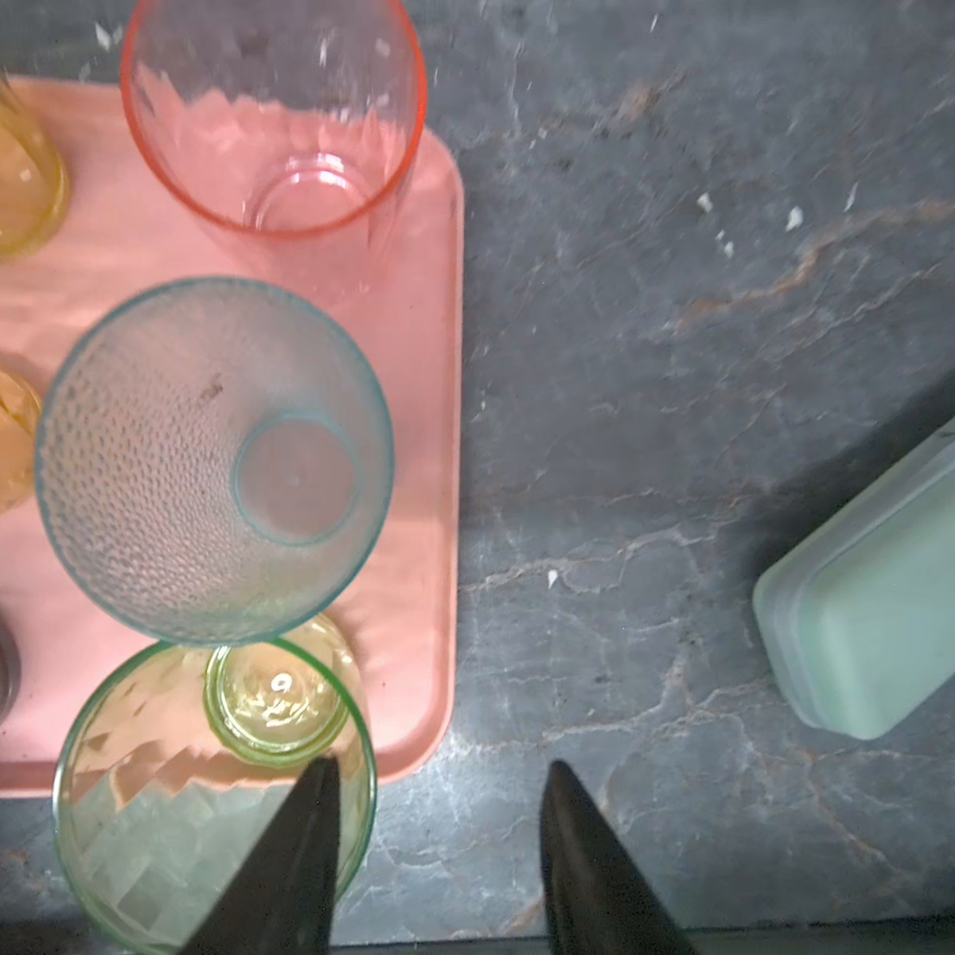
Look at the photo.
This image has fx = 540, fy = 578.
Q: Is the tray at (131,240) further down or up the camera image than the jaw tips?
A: up
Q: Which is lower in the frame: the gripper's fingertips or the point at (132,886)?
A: the point at (132,886)
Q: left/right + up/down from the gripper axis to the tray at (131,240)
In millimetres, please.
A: left 130 millimetres; up 69 millimetres
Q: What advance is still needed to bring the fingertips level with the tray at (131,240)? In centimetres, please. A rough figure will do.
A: 19 centimetres
